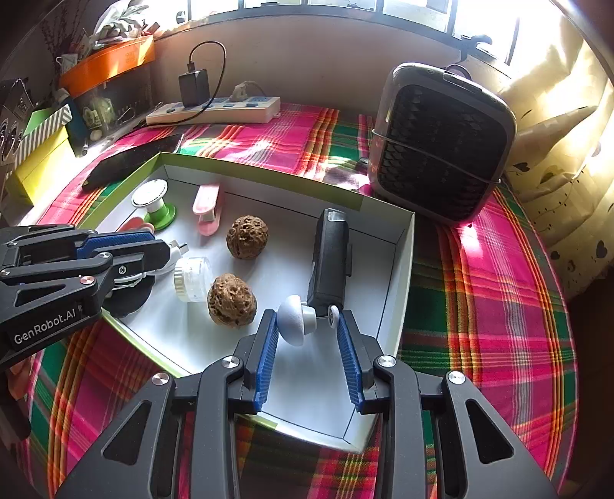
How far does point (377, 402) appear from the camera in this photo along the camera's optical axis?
6.4cm

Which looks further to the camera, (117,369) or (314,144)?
(314,144)

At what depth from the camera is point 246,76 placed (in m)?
0.383

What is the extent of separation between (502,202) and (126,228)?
0.453 meters

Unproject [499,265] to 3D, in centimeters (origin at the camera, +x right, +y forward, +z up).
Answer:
(19.2, 17.6, -0.8)

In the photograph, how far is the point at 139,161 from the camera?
0.228 metres

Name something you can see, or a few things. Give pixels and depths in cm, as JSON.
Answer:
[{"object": "small white knob", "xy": [293, 318], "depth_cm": 10.5}]

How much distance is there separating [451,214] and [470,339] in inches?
4.16

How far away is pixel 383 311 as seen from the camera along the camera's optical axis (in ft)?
0.467

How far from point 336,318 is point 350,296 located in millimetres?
38

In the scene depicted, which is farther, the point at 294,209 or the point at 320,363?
the point at 294,209

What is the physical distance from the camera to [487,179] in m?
0.138

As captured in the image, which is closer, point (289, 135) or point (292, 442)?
point (292, 442)

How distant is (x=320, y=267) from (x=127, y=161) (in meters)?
0.299

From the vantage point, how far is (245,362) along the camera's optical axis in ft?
0.263

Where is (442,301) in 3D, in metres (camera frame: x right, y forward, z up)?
(0.101, 0.151, -0.033)

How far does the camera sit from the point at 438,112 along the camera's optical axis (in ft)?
0.419

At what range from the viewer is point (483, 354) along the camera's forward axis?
4.92 inches
